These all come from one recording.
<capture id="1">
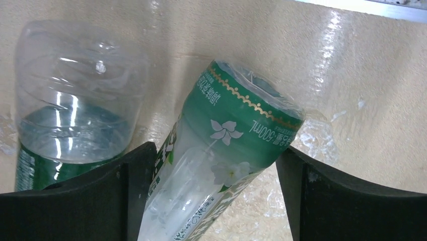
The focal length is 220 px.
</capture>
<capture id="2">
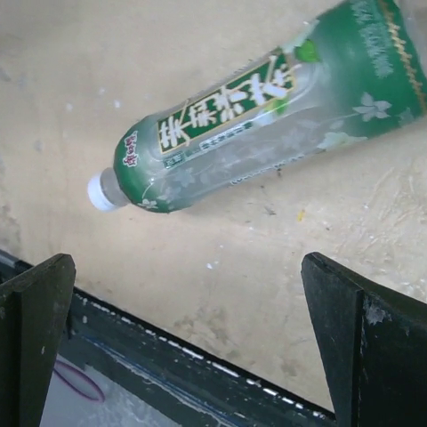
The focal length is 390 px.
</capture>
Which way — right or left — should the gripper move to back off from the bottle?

left

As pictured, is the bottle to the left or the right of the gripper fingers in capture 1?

left

